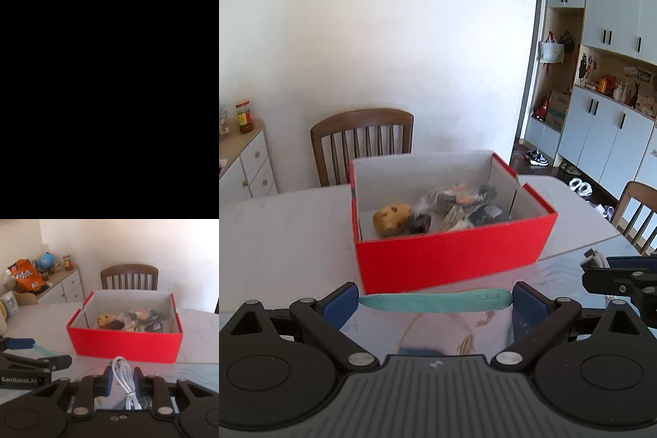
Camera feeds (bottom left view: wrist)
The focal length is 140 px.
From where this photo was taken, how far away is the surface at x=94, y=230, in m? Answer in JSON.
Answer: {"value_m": 0.958}
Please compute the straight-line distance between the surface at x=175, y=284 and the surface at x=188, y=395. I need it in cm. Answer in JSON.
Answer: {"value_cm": 121.3}
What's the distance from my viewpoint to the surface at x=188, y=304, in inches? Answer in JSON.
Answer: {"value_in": 45.2}
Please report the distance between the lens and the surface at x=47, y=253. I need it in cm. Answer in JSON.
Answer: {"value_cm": 108.7}
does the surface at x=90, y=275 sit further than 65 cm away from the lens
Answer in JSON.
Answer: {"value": true}
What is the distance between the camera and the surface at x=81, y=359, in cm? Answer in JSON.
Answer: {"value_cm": 39.9}
